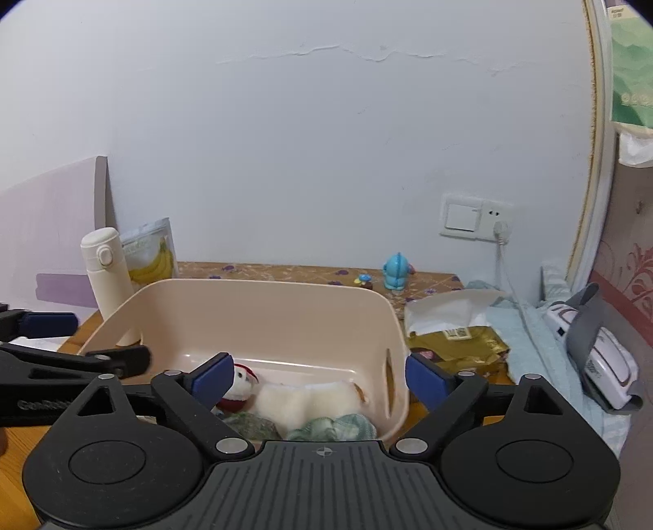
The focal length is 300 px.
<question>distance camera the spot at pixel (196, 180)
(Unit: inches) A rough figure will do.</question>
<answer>approx. 23 inches</answer>
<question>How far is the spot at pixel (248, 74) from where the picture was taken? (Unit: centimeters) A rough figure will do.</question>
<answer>approx. 47 centimeters</answer>
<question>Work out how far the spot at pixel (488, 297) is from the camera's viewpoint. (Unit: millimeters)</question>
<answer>approx. 327 millimeters</answer>
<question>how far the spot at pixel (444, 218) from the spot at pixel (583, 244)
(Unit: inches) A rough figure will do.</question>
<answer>approx. 15 inches</answer>
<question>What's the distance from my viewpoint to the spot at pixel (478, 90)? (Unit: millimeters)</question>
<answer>approx. 443 millimeters</answer>
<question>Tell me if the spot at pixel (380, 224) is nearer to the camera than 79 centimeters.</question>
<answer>yes</answer>
